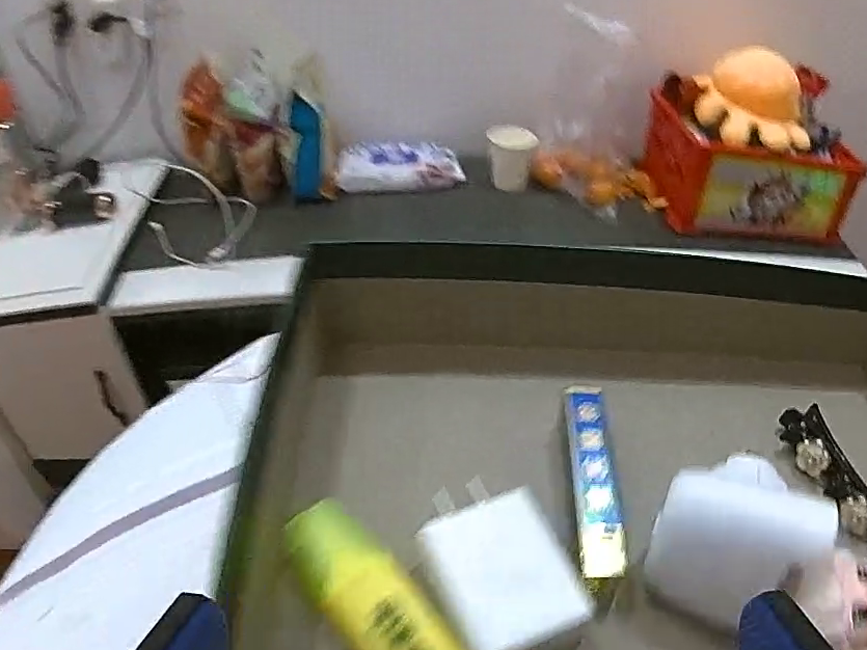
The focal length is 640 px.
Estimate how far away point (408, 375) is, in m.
0.277
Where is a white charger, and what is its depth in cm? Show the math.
Location: (503, 578)
Edges: (448, 610), (563, 548)
Apparent span = sqrt((563 - 448)**2 + (610 - 548)**2) = 131 px
Real span ~ 4.1 cm
Depth = focal length * real span / apparent span = 640 * 4.1 / 131 = 20.0 cm
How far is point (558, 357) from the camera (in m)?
0.280
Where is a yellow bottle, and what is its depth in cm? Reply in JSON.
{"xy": [400, 641], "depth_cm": 18.6}
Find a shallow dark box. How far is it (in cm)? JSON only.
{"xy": [602, 262], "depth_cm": 25.6}
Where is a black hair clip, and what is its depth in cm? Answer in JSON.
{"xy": [840, 476], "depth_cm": 23.7}
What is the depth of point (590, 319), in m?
0.272
